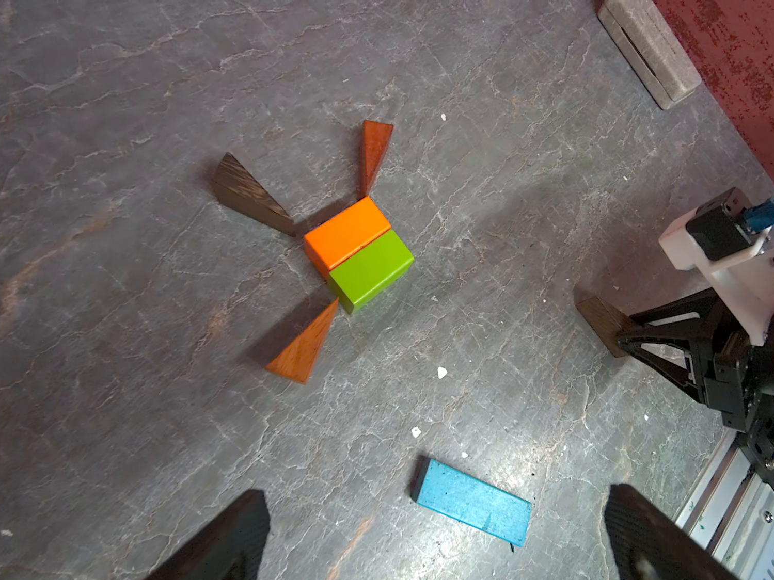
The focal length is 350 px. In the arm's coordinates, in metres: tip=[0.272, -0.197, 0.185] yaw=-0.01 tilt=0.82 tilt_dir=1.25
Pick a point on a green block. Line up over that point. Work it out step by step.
Green block: at (369, 266)
Where the gripper would land: (363, 454)
Gap right in the picture ≈ -0.005 m
Gap up in the picture ≈ 0.125 m
Picture right, in the arm's axes = (cos(yaw), sin(yaw)) = (cos(-0.01), sin(-0.01)) = (1.000, -0.010)
Picture up, in the arm's axes = (-sin(yaw), cos(yaw)) = (0.010, 1.000)
Move = gap right * picture right + gap up * picture up = -0.005 * (1.000, -0.010) + 0.125 * (0.010, 1.000) = (-0.004, 0.125) m
Target = tip + move = (0.272, -0.197) + (-0.004, 0.125) = (0.268, -0.072) m
Length of the move = sqrt((-0.004)^2 + 0.125^2) = 0.125 m
Lined up already (within 0.02 m)? 0.125 >= 0.02, so no
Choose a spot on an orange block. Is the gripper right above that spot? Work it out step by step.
Orange block: at (347, 233)
Where the gripper would land: (363, 454)
Gap right in the picture ≈ -0.023 m
Gap up in the picture ≈ 0.147 m
Picture right, in the arm's axes = (cos(yaw), sin(yaw)) = (cos(-0.01), sin(-0.01)) = (1.000, -0.010)
Picture up, in the arm's axes = (-sin(yaw), cos(yaw)) = (0.010, 1.000)
Move = gap right * picture right + gap up * picture up = -0.023 * (1.000, -0.010) + 0.147 * (0.010, 1.000) = (-0.022, 0.147) m
Target = tip + move = (0.272, -0.197) + (-0.022, 0.147) = (0.250, -0.050) m
Length of the move = sqrt((-0.022)^2 + 0.147^2) = 0.149 m
Lined up (within 0.02 m)? 0.149 >= 0.02, so no
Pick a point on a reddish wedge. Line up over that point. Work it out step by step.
Reddish wedge: at (374, 152)
Where the gripper would land: (363, 454)
Gap right in the picture ≈ -0.007 m (as if seen from straight overhead; perspective puts the point's pixel right of the landing spot)
Gap up in the picture ≈ 0.218 m
Picture right, in the arm's axes = (cos(yaw), sin(yaw)) = (cos(-0.01), sin(-0.01)) = (1.000, -0.010)
Picture up, in the arm's axes = (-sin(yaw), cos(yaw)) = (0.010, 1.000)
Move = gap right * picture right + gap up * picture up = -0.007 * (1.000, -0.010) + 0.218 * (0.010, 1.000) = (-0.005, 0.218) m
Target = tip + move = (0.272, -0.197) + (-0.005, 0.218) = (0.267, 0.021) m
Length of the move = sqrt((-0.005)^2 + 0.218^2) = 0.218 m
Lined up already (within 0.02 m)? 0.218 >= 0.02, so no
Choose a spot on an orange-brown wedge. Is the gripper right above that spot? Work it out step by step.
Orange-brown wedge: at (302, 347)
Where the gripper would land: (363, 454)
Gap right in the picture ≈ -0.047 m
Gap up in the picture ≈ 0.066 m
Picture right, in the arm's axes = (cos(yaw), sin(yaw)) = (cos(-0.01), sin(-0.01)) = (1.000, -0.010)
Picture up, in the arm's axes = (-sin(yaw), cos(yaw)) = (0.010, 1.000)
Move = gap right * picture right + gap up * picture up = -0.047 * (1.000, -0.010) + 0.066 * (0.010, 1.000) = (-0.046, 0.066) m
Target = tip + move = (0.272, -0.197) + (-0.046, 0.066) = (0.226, -0.131) m
Length of the move = sqrt((-0.046)^2 + 0.066^2) = 0.080 m
Lined up (within 0.02 m)? 0.080 >= 0.02, so no
